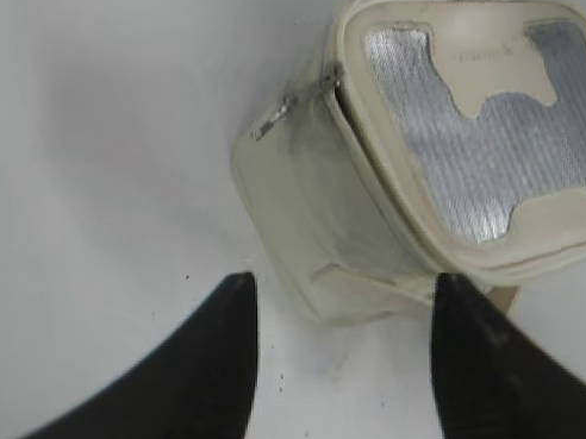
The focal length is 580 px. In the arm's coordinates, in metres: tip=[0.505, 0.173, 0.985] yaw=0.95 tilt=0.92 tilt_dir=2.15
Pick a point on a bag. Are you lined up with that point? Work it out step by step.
Bag: pixel (310, 201)
Going straight down, the gripper lands at: (147, 396)
Gap right in the image ≈ 0.052 m
Gap up in the image ≈ 0.087 m
Image right, in the arm's axes = (cos(yaw), sin(yaw)) = (cos(0.95), sin(0.95)) = (0.582, 0.813)
Image up, in the arm's axes = (-sin(yaw), cos(yaw)) = (-0.813, 0.582)
Move = gap right · image right + gap up · image up = 0.052 · (0.582, 0.813) + 0.087 · (-0.813, 0.582) = (-0.040, 0.093) m
Target = tip + move = (0.505, 0.173) + (-0.040, 0.093) = (0.465, 0.266) m
Length of the move = √((-0.040)² + 0.093²) = 0.101 m
Lined up (within 0.02 m)? 0.101 ≥ 0.02, so no
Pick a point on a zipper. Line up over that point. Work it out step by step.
Zipper: pixel (297, 102)
Going straight down, the gripper lands at: (147, 396)
Gap right in the image ≈ 0.031 m
Gap up in the image ≈ 0.122 m
Image right, in the arm's axes = (cos(yaw), sin(yaw)) = (cos(0.95), sin(0.95)) = (0.582, 0.813)
Image up, in the arm's axes = (-sin(yaw), cos(yaw)) = (-0.813, 0.582)
Move = gap right · image right + gap up · image up = 0.031 · (0.582, 0.813) + 0.122 · (-0.813, 0.582) = (-0.081, 0.096) m
Target = tip + move = (0.505, 0.173) + (-0.081, 0.096) = (0.424, 0.269) m
Length of the move = √((-0.081)² + 0.096²) = 0.126 m
Lined up before the move (within 0.02 m)? 0.126 ≥ 0.02, so no
